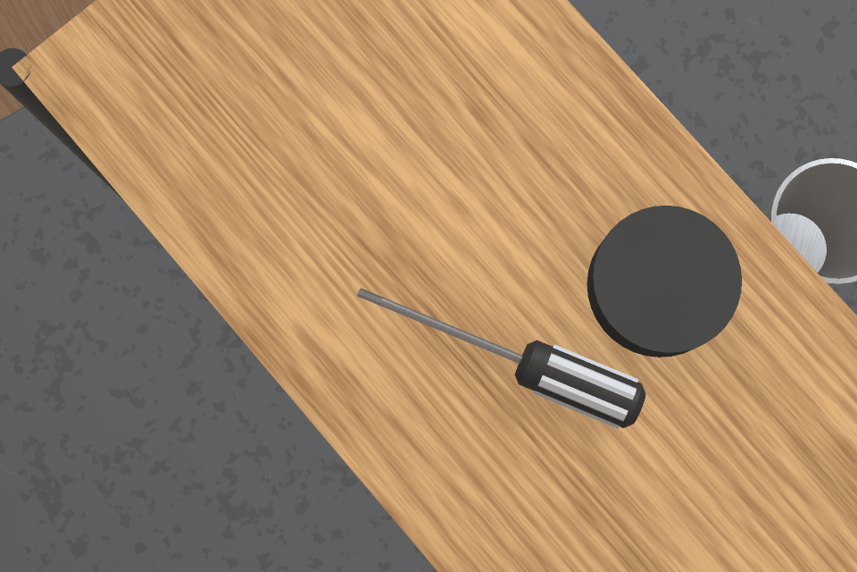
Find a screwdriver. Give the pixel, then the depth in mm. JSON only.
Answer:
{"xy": [553, 373], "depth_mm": 516}

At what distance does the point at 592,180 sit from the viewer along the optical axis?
548 millimetres

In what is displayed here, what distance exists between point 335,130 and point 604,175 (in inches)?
4.58

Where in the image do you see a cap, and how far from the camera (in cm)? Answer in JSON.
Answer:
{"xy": [664, 281], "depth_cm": 52.1}

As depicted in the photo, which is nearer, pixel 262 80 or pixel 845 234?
pixel 262 80

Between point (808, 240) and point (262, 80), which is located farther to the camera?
point (808, 240)

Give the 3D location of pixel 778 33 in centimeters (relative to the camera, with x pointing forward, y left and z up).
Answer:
(87.5, -23.8, 17.1)

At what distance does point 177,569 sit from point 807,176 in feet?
1.516

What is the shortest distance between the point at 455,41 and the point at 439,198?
7.0 centimetres

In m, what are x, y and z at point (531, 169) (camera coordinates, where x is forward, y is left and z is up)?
(0.549, -0.044, 0.050)

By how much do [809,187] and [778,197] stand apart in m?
0.054

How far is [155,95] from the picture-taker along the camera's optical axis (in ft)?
1.813

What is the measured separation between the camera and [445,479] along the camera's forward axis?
52.9cm

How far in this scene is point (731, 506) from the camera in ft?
1.733

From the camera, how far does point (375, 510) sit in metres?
0.826

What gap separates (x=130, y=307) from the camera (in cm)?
84.5

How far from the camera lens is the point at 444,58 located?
55.6cm

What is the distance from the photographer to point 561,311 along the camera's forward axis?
0.540m

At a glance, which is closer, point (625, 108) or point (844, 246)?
point (625, 108)
